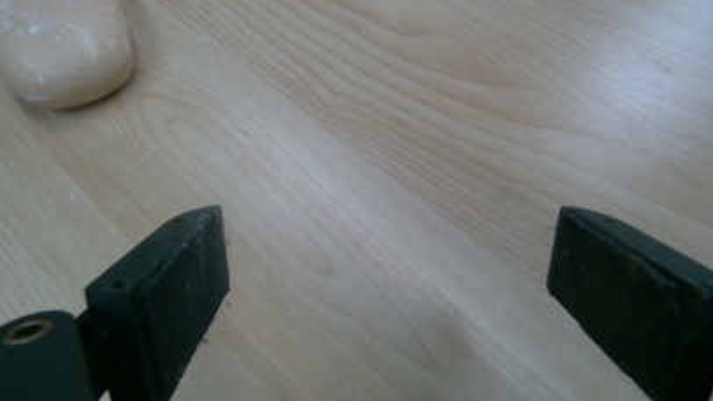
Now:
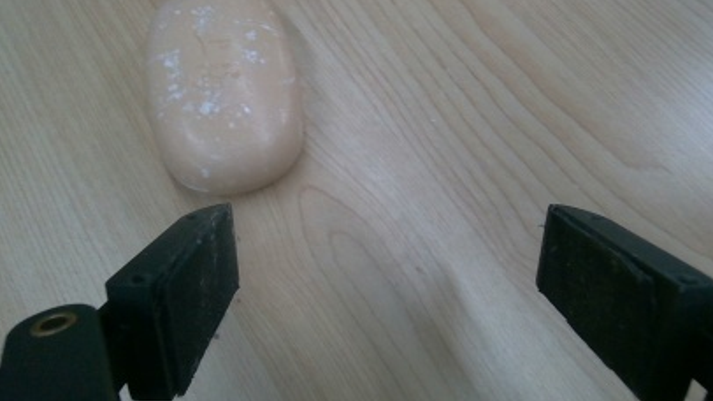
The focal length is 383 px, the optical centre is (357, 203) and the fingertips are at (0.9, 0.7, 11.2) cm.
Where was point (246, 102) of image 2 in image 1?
[70, 21]
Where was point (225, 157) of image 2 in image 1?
[55, 62]
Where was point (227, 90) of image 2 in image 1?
[51, 16]
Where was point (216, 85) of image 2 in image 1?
[42, 14]
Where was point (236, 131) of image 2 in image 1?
[62, 41]
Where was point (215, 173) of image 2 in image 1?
[49, 77]
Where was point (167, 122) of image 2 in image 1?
[1, 47]
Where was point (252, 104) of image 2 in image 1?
[74, 22]
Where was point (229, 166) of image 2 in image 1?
[60, 68]
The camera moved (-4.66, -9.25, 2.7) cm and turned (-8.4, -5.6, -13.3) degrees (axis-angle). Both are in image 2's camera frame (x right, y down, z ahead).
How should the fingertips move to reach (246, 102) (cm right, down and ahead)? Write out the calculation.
Same point in image 1: (70, 21)
Lens distortion: small
Without the rotation = (70, 21) rotated by (8.4, 5.6, 13.3) degrees = (157, -100)
Disparity in y = -100 - 102 = -202 px
Pixels from centre = -100 - 203 = -303 px
Depth = (focal length * move down - pixels from centre * move ahead) / disparity = (383 * (-9.25) - (-303) * 2.7) / (-202) = (-3542.75 - (-818.1)) / (-202) = -2724.65 / (-202) = 13.5 cm
Right of the camera = (x - centre x) * depth / focal length = (246 - 357) * 13.5 / 383 = -3.9 cm
Down from the camera = (y - centre y) * depth / focal length = (102 - 203) * 13.5 / 383 = -3.6 cm
From the fingertips = (right, down, depth) - fingertips = (-3.9, -3.6, 13.5) - (0.9, 0.7, 11.2) = (-4.8, -4.3, 2.3) cm
Would closing now pinch that exact spot? no
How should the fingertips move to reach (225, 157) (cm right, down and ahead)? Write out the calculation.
Same point in image 1: (55, 62)
Lens distortion: small
Without the rotation = (55, 62) rotated by (8.4, 5.6, 13.3) degrees = (137, -58)
Disparity in y = -58 - 157 = -215 px
Pixels from centre = -58 - 203 = -261 px
Depth = (focal length * move down - pixels from centre * move ahead) / disparity = (383 * (-9.25) - (-261) * 2.7) / (-215) = (-3542.75 - (-704.7)) / (-215) = -2838.05 / (-215) = 13.2 cm
Right of the camera = (x - centre x) * depth / focal length = (225 - 357) * 13.2 / 383 = -4.5 cm
Down from the camera = (y - centre y) * depth / focal length = (157 - 203) * 13.2 / 383 = -1.6 cm
From the fingertips = (right, down, depth) - fingertips = (-4.5, -1.6, 13.2) - (0.9, 0.7, 11.2) = (-5.4, -2.3, 2.0) cm
Would closing now pinch that exact spot? no
